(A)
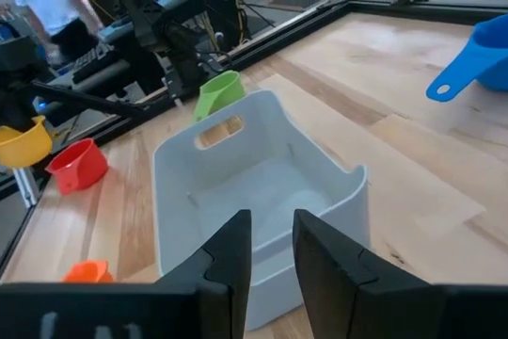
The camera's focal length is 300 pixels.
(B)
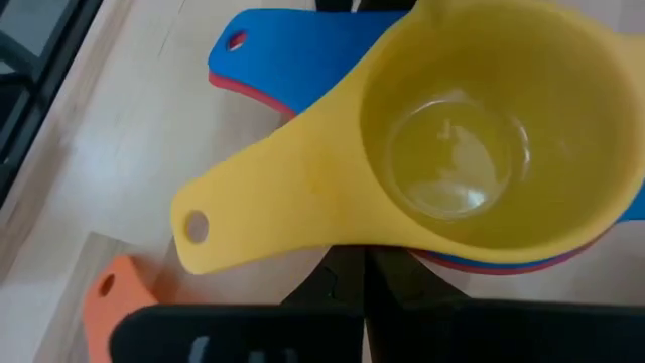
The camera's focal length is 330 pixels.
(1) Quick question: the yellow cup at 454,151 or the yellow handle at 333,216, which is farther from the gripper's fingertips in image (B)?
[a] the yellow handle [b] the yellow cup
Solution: [b]
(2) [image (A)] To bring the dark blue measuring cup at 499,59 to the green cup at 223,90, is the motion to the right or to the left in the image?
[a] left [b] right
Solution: [a]
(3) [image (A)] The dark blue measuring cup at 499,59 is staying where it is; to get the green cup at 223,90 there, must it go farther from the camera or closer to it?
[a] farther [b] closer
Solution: [b]
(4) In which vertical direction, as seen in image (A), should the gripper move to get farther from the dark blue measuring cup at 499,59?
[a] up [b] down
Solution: [b]
